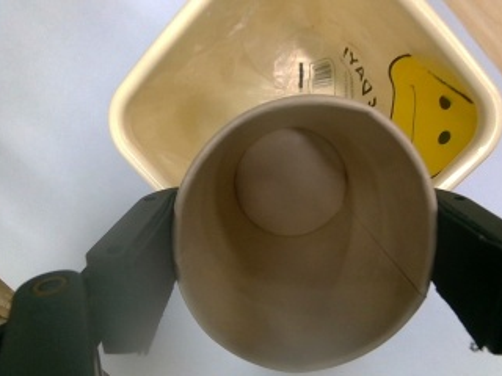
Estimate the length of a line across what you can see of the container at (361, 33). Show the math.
Actual size ~ 18.7 cm
Edges: (115, 94), (499, 94)
Size in pixels = 499 - 115 = 384 px
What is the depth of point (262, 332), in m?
0.103
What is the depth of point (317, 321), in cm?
11.2
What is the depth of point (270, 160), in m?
0.164
